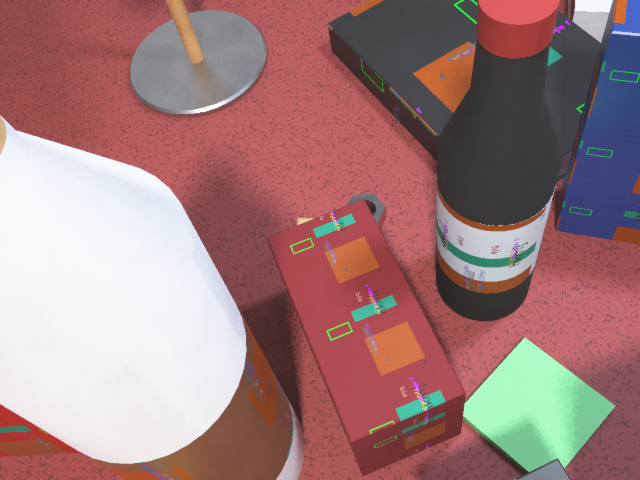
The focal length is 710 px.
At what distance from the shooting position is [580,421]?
1.318ft

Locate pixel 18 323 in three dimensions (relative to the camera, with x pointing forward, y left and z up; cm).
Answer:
(19.3, 8.2, -2.3)

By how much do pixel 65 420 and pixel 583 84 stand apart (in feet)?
1.362

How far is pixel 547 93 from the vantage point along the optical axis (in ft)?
1.627

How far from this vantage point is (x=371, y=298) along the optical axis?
0.384 meters

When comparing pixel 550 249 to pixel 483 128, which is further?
pixel 550 249

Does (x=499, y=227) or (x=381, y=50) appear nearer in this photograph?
(x=499, y=227)

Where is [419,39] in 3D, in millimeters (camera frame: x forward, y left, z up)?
(540, -76, 153)

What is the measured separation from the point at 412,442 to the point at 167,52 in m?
0.391

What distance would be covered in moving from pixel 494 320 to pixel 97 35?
0.436 meters

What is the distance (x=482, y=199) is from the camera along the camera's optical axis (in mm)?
334

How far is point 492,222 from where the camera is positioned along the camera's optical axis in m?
0.348

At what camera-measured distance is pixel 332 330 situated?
0.377 metres

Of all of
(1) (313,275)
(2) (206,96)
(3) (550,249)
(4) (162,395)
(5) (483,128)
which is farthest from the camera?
(2) (206,96)

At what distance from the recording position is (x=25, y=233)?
0.600 feet

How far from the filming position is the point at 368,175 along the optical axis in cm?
51.8

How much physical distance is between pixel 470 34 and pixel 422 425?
309 mm
